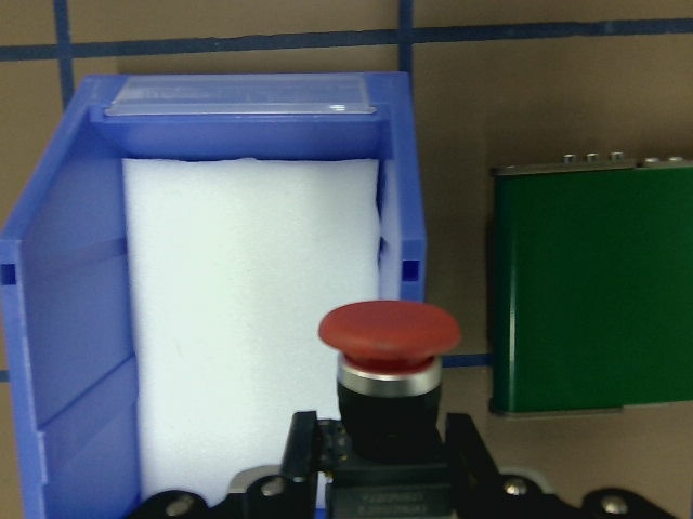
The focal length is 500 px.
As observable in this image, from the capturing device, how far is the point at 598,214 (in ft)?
0.995

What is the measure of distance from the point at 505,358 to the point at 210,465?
223mm

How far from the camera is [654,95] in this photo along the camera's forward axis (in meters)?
0.359

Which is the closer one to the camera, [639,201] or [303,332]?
[639,201]

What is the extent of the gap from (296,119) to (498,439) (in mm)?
291

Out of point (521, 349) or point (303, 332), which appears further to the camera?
point (303, 332)

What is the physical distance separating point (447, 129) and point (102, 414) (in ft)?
0.977

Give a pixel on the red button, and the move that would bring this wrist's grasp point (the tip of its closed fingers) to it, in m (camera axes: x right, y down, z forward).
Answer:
(390, 330), offset (-0.001, -0.039, -0.026)

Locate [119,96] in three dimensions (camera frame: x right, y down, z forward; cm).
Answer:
(-13.7, -9.8, 29.9)

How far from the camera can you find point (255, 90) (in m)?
0.304

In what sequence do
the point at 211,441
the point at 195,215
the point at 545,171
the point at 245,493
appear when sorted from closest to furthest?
the point at 245,493 → the point at 545,171 → the point at 195,215 → the point at 211,441

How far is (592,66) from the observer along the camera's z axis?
0.355 metres

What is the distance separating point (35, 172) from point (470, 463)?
257 millimetres

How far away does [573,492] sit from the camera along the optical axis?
409mm

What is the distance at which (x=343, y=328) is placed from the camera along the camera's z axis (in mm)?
138

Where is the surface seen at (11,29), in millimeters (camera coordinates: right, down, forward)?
(-235, -162, 347)

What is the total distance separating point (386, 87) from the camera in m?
0.301

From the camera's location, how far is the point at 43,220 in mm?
254
